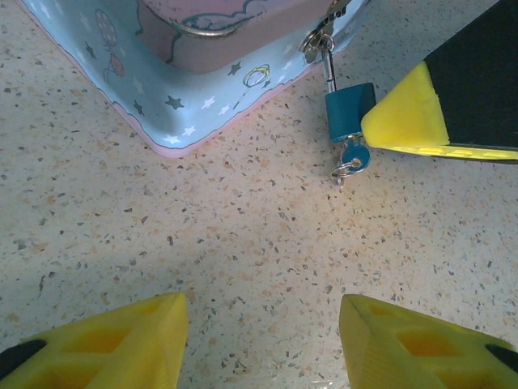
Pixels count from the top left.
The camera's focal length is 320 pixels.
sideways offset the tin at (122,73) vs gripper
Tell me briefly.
Approximately 5.4 cm to the left.

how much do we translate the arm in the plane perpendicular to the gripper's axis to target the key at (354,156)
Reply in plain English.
Needs 4.5 cm to the right and 1.8 cm up to point at the key at (354,156).

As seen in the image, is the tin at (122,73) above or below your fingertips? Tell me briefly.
In the image, the tin at (122,73) is above the fingertips.

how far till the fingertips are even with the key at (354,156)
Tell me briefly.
8.3 cm ahead.

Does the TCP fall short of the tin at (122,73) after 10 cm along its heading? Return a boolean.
False

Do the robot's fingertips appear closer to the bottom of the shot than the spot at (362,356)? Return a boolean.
False.

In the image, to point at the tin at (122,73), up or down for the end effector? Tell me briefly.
Up, in the image.

